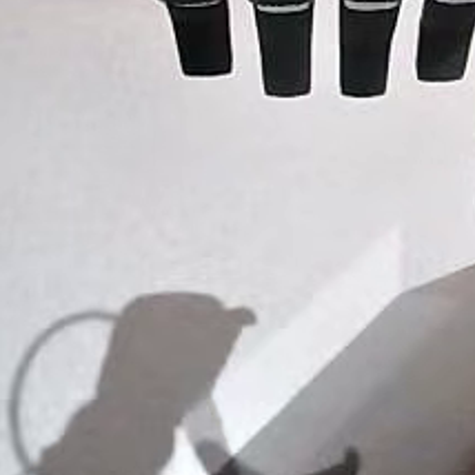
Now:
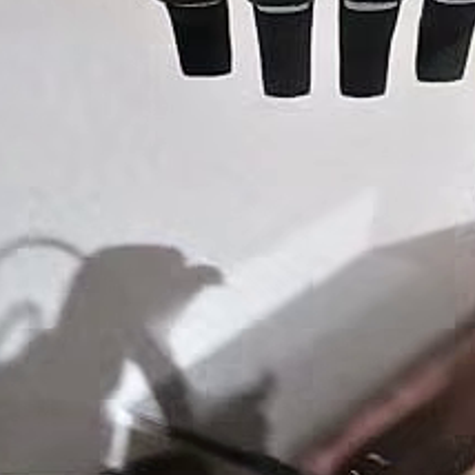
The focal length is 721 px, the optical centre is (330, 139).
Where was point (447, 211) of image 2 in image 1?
[474, 241]
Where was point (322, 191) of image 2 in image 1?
[347, 236]
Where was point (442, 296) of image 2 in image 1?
out of view
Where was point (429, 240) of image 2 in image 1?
[465, 267]
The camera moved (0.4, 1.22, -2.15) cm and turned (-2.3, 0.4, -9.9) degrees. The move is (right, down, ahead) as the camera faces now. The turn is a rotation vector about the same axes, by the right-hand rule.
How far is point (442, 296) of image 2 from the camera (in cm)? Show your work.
Match in image 1: out of view, so can't triangulate
Estimated depth ≈ 63.5 cm
